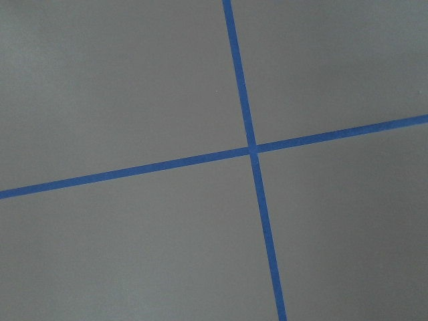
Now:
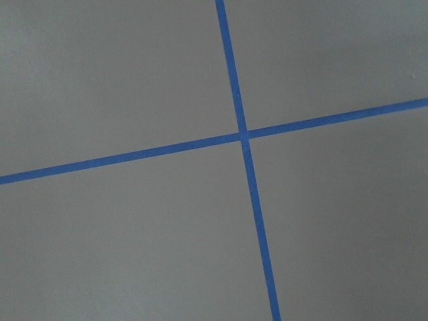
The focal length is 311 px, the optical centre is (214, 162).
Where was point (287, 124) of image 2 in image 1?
[296, 138]
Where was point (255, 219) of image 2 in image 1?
[264, 231]
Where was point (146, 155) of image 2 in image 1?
[157, 168]
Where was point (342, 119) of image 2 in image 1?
[349, 134]
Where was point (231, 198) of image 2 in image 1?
[240, 211]
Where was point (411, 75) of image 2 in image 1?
[418, 91]
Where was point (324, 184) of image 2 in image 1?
[331, 198]
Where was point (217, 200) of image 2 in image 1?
[226, 213]
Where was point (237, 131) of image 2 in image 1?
[246, 145]
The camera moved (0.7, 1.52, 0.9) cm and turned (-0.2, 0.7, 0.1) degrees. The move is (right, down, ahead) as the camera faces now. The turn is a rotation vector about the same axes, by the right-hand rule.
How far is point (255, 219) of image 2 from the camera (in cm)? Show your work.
In image 1: (264, 231)
Lens distortion: small
Without the rotation = (264, 231) rotated by (0.2, -0.7, -0.1) degrees = (260, 230)
Shift in y = 230 - 219 = 11 px
Pixels from centre = 230 - 162 = 68 px
Depth = (focal length × move down - pixels from centre × move ahead) / shift = (311 × 1.52 - 68 × 0.9) / 11 = (472.72 - 61.2) / 11 = 411.52 / 11 = 37.4 cm
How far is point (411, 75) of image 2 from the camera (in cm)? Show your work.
In image 1: (418, 91)
Lens distortion: small
Without the rotation = (418, 91) rotated by (0.2, -0.7, -0.1) degrees = (413, 90)
Shift in y = 90 - 75 = 15 px
Pixels from centre = 90 - 162 = -72 px
Depth = (focal length × move down - pixels from centre × move ahead) / shift = (311 × 1.52 - (-72) × 0.9) / 15 = (472.72 - (-64.8)) / 15 = 537.52 / 15 = 35.8 cm
